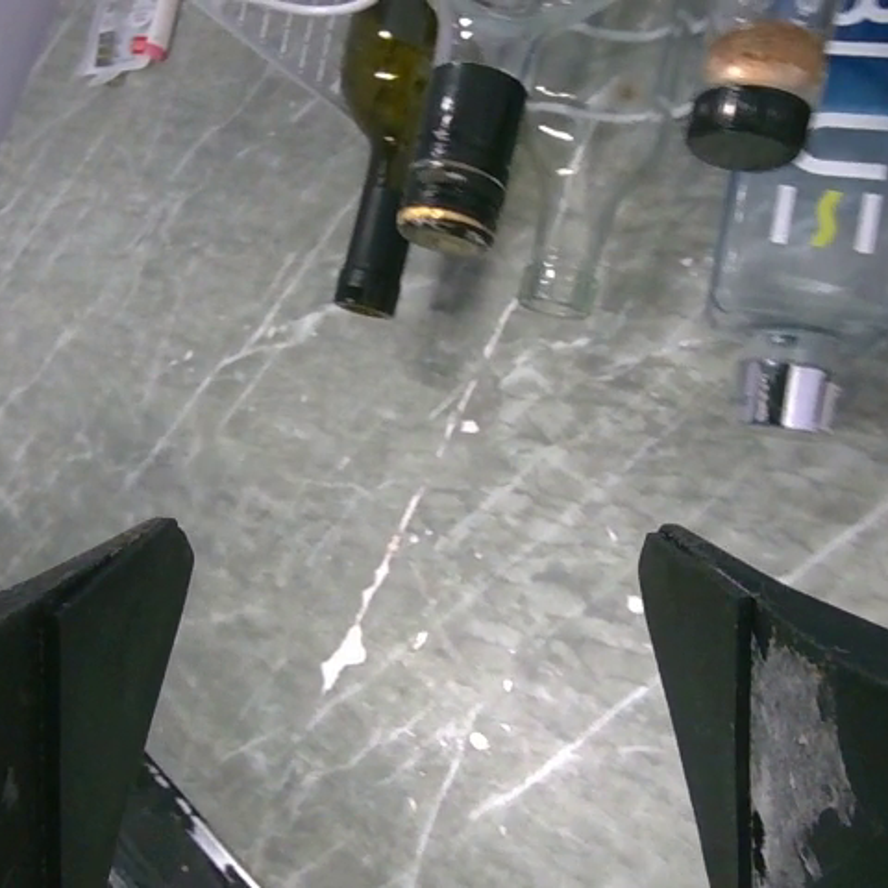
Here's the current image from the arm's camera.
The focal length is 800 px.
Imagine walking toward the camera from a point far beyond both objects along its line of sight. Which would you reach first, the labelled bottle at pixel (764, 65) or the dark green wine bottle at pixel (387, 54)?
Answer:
The dark green wine bottle
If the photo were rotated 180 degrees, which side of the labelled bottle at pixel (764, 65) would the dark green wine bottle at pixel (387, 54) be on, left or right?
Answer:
Right
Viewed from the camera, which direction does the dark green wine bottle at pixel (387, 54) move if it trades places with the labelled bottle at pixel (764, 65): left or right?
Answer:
Right
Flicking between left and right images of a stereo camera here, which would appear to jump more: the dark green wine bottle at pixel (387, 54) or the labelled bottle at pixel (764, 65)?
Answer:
The labelled bottle
